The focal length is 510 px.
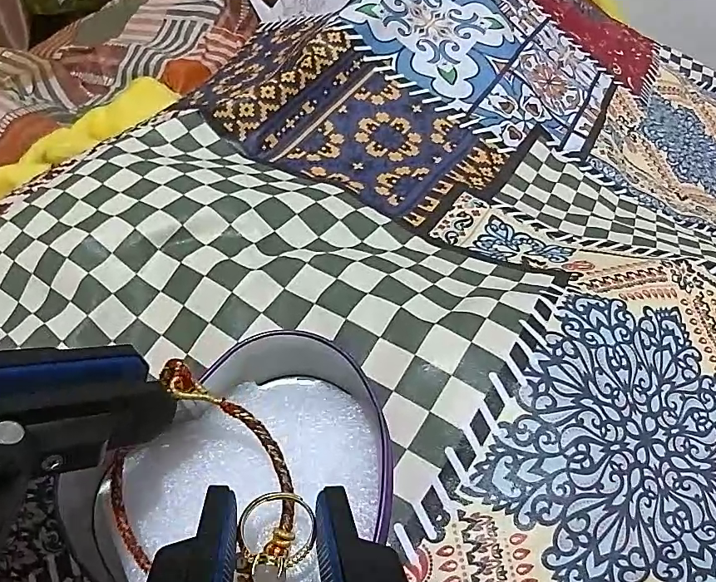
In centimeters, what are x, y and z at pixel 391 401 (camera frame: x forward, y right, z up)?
(17.3, 1.2, -3.7)

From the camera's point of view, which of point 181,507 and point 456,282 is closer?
point 181,507

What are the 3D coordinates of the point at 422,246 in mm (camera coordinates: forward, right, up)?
(253, 32, 22)

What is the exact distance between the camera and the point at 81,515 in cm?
12.6

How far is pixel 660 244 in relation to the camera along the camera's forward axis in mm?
258

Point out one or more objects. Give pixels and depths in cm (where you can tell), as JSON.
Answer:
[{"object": "box", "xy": [387, 442], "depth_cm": 13.5}, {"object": "bracelet", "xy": [269, 448]}, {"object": "gold ring", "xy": [274, 523]}]

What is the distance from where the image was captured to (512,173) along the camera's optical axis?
325 mm

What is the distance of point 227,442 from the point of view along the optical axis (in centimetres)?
14.5

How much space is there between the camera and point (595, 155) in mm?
351

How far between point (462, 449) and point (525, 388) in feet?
0.104

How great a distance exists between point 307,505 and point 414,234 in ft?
0.528

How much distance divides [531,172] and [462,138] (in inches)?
2.01

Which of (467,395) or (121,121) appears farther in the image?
(121,121)

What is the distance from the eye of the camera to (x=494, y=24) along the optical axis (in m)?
0.369

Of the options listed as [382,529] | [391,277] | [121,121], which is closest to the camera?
[382,529]

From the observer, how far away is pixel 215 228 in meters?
0.220

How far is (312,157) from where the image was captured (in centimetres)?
30.0

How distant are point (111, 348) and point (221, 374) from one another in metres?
0.038
